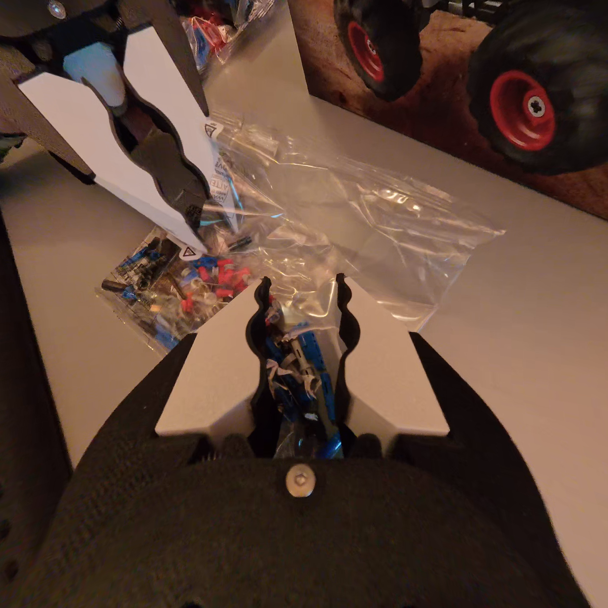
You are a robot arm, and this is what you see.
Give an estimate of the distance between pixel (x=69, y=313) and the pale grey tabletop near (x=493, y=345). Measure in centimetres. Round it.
30 cm.
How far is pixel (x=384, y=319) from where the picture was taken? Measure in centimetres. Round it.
10 cm.
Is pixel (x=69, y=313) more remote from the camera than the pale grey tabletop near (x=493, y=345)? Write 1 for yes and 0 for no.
1
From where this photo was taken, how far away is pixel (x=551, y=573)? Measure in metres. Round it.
0.04 m.
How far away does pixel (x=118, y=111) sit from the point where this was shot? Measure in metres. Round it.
0.16 m.
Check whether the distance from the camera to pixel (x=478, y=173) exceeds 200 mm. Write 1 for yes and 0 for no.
0
